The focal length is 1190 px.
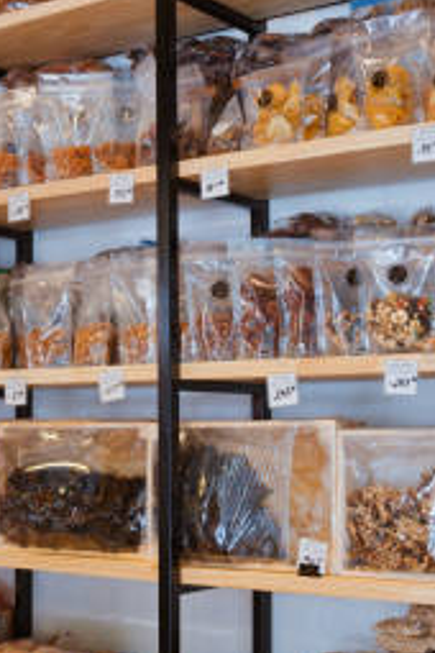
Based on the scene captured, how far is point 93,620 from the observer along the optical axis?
3106mm

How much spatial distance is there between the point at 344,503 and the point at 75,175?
3.35 ft

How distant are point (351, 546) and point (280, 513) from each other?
0.69ft

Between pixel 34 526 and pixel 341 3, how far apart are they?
140 cm

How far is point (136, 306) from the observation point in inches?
106

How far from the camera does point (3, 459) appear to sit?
9.28ft

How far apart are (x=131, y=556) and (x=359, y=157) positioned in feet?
3.25

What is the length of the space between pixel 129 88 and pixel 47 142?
9.5 inches

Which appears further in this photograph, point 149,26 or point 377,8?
point 149,26

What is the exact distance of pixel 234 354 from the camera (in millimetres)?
2501

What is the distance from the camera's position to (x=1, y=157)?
2.89 meters

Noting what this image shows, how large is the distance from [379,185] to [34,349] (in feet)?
2.94

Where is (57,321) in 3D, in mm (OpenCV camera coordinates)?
(-384, -12, 2822)

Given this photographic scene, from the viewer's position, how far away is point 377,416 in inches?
105

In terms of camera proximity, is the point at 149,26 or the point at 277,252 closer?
the point at 277,252

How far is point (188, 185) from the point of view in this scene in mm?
2570

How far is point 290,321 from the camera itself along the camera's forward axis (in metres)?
2.44

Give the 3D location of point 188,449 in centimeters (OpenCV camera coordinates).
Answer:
(-6, 27, 258)

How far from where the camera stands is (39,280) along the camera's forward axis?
287 cm

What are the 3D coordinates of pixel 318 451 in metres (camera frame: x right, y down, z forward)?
(0.20, 0.26, 2.43)
